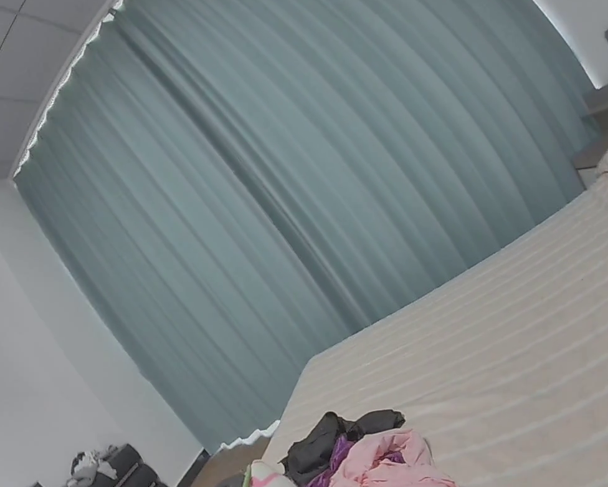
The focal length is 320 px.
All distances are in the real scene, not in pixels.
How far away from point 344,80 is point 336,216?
668 mm

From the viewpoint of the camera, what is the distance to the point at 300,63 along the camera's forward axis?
158.3 centimetres

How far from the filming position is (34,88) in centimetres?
174.3

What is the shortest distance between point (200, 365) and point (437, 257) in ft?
5.265

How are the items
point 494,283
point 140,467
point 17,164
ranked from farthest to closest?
point 17,164 > point 140,467 > point 494,283

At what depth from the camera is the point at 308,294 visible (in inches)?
69.18

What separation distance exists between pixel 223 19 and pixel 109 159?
3.640 ft

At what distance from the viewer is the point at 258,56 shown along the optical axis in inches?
63.51

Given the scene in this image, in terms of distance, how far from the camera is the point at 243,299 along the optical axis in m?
1.845

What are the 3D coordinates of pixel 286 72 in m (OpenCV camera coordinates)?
(-0.062, -0.871, 1.603)

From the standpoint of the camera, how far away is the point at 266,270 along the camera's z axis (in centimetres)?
178.8

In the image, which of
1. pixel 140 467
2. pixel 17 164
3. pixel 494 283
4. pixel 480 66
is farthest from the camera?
pixel 17 164

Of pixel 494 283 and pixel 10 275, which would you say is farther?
pixel 10 275

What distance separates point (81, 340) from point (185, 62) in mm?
1940

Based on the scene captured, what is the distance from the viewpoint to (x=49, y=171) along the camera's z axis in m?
2.024

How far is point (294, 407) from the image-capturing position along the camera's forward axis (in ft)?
3.737

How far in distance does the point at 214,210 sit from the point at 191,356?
1003mm

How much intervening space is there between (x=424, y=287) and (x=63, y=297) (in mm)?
2395

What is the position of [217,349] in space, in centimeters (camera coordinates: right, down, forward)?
(-54.6, 67.2, 194.1)

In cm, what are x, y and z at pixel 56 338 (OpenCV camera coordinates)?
(-165.7, 58.0, 170.1)

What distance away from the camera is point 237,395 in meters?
1.967

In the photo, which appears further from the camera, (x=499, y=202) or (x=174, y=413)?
(x=174, y=413)

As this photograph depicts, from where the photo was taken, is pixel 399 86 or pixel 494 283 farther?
pixel 399 86
